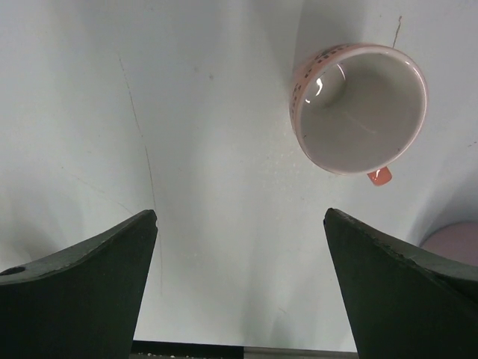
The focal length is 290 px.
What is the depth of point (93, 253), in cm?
9.0
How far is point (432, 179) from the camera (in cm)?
26.8
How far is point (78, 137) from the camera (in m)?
0.255
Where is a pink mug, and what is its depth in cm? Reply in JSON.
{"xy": [358, 108], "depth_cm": 20.2}
